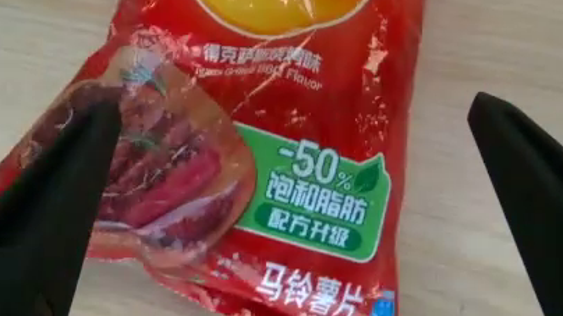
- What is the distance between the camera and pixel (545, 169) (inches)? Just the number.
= 3.7
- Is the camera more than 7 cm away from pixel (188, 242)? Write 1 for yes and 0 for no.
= 1
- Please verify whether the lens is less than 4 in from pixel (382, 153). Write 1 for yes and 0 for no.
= 0
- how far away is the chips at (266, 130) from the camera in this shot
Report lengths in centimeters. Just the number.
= 16.2
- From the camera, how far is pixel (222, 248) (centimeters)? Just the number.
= 15.6
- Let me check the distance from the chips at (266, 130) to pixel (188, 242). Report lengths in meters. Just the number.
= 0.047
